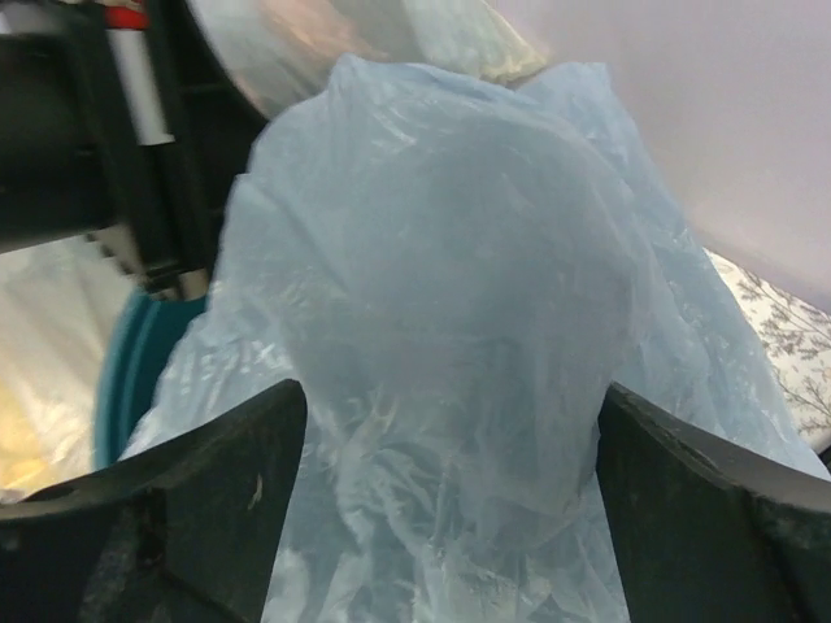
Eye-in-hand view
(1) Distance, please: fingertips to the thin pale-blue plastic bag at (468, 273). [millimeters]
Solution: 32 mm.
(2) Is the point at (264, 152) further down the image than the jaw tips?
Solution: No.
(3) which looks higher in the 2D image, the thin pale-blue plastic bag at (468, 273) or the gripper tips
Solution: The thin pale-blue plastic bag at (468, 273).
